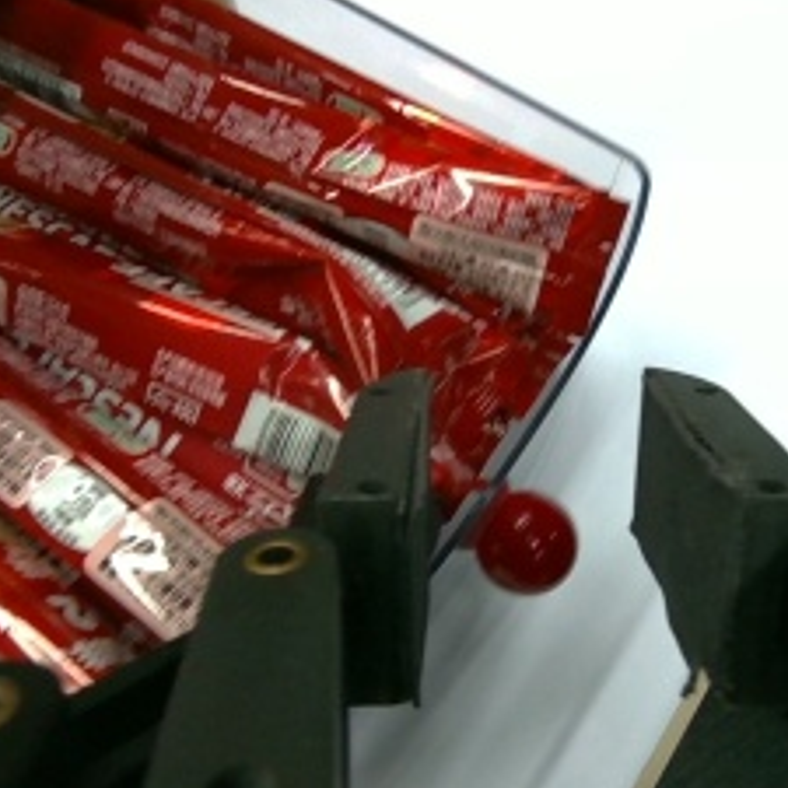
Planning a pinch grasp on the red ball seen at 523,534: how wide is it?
0.7 inches
